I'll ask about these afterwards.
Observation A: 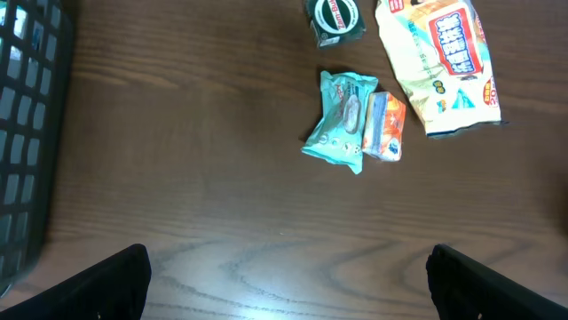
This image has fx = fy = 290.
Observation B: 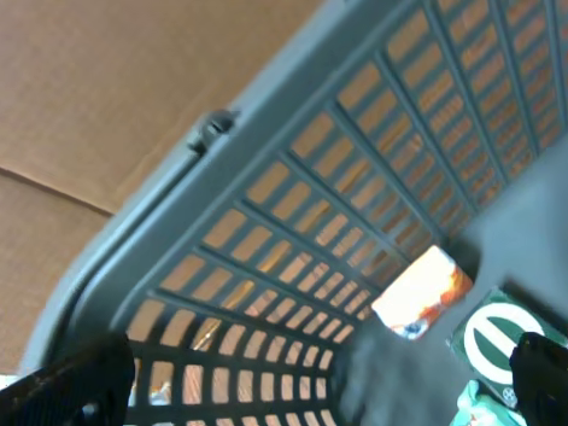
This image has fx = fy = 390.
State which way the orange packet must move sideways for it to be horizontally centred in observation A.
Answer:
left
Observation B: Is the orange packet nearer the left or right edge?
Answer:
right
